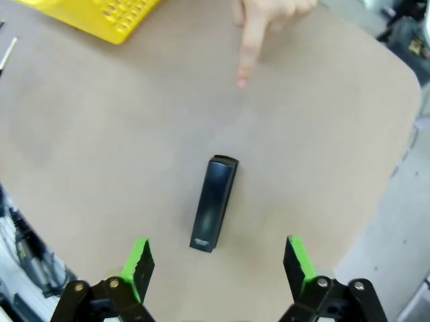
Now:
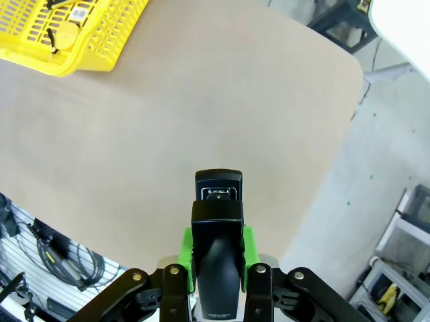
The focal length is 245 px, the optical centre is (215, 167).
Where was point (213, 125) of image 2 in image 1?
[228, 121]
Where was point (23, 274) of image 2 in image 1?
out of view
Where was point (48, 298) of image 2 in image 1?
[16, 294]
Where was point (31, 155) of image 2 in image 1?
[21, 126]
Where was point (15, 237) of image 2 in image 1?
[0, 219]
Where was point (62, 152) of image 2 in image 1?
[48, 128]
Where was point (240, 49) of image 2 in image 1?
[275, 36]
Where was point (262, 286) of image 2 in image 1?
on the gripper
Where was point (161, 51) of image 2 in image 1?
[181, 29]
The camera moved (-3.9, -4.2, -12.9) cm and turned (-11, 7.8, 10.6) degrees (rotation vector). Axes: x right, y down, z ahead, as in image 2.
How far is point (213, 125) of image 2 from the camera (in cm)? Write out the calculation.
In image 1: (228, 121)
Lens distortion: small
Corrected for the turn = (228, 121) rotated by (11, -7.8, -10.6) degrees = (181, 71)
Disparity in y = 71 - 125 = -54 px
Pixels from centre = 71 - 167 = -96 px
Depth = (focal length * move down - pixels from centre * move ahead) / disparity = (245 * (-4.2) - (-96) * (-12.9)) / (-54) = (-1029 - 1238.4) / (-54) = -2267.4 / (-54) = 42.0 cm
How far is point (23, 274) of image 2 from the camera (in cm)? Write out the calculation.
In image 1: out of view, so can't triangulate
Depth by eye ≈ 54.7 cm
